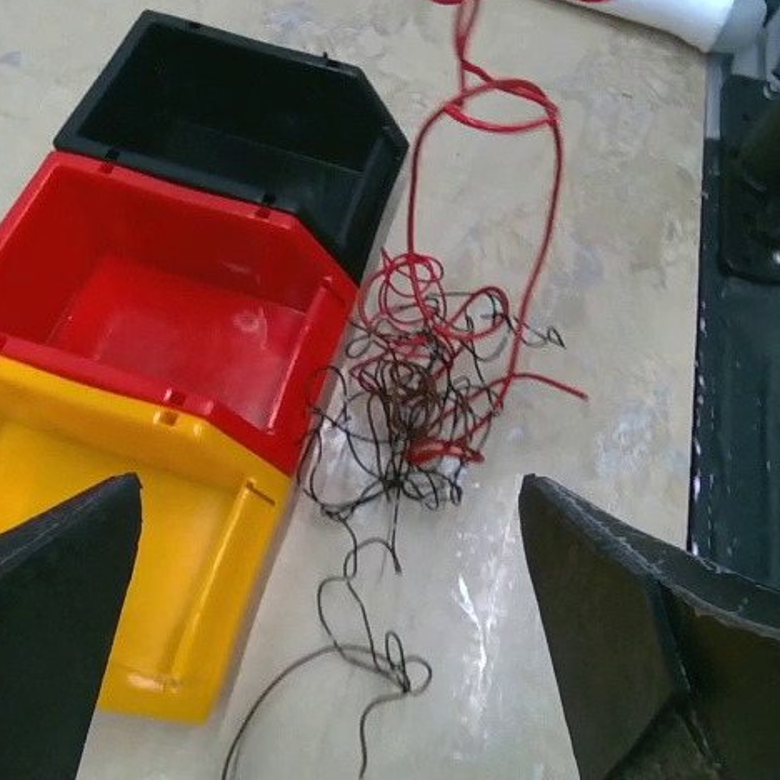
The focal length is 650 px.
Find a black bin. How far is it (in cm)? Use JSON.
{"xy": [199, 105], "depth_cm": 44.2}
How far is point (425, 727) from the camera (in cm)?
31.7
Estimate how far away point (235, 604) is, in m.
0.303
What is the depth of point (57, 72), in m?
0.474
